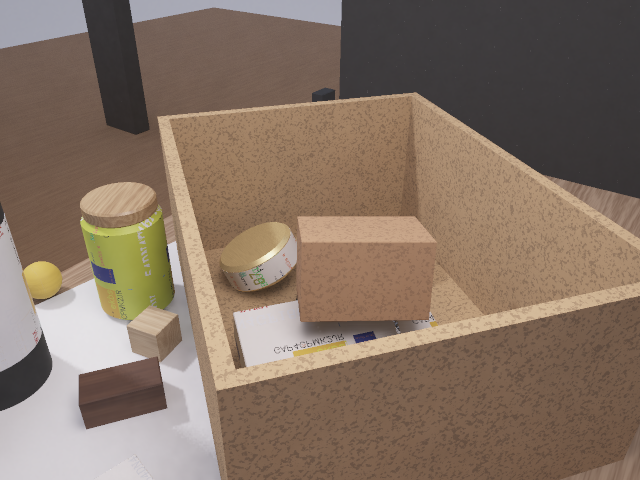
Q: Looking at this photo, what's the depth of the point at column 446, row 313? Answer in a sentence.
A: The estimated depth of the point at column 446, row 313 from the camera is 57.9 centimetres.
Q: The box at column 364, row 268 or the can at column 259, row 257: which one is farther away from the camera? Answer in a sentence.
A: Depth comparison of the box at column 364, row 268 and the can at column 259, row 257: the farther is the can.
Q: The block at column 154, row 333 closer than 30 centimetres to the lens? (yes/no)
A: no
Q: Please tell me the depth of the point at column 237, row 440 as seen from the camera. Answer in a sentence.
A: From the lens, the point at column 237, row 440 is about 28.8 centimetres away.
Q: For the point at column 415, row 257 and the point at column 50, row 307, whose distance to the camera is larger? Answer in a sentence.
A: In terms of distance to the camera, between the point at column 415, row 257 and the point at column 50, row 307 the larger belongs to the point at column 50, row 307.
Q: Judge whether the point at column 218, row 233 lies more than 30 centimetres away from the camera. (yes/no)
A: yes
